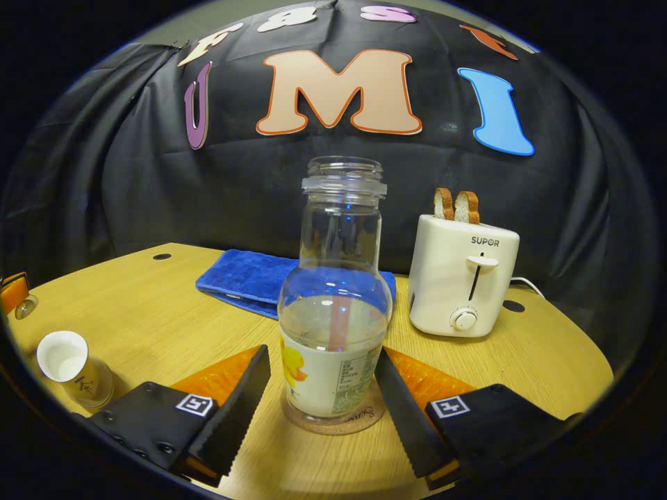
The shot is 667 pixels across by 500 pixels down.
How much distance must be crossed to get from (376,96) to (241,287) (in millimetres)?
524

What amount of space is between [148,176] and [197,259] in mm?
486

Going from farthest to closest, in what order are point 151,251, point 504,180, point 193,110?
point 151,251
point 193,110
point 504,180

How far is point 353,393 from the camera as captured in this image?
10.9cm

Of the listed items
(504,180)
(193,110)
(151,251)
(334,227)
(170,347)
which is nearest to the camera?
(334,227)

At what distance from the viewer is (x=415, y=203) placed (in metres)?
0.437

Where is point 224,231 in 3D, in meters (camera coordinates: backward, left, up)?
(-0.572, 0.307, 0.061)

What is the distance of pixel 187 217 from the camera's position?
588 millimetres

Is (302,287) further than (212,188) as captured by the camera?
No

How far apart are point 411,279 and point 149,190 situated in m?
0.906

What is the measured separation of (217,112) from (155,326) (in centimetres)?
62.4

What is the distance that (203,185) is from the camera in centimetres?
53.6

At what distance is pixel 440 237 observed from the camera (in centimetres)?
23.4

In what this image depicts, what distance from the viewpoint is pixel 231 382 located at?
84 millimetres

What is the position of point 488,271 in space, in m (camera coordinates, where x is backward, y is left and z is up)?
(-0.211, -0.180, -0.026)

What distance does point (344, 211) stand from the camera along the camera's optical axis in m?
0.095

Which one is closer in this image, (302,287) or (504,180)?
(302,287)

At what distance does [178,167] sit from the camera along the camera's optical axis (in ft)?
1.752

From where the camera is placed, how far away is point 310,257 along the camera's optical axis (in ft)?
0.340

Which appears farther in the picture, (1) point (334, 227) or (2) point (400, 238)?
(2) point (400, 238)

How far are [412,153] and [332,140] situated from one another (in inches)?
6.87

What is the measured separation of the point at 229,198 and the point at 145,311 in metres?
0.392

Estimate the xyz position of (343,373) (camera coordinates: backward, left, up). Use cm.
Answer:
(-9.9, -0.6, -7.3)
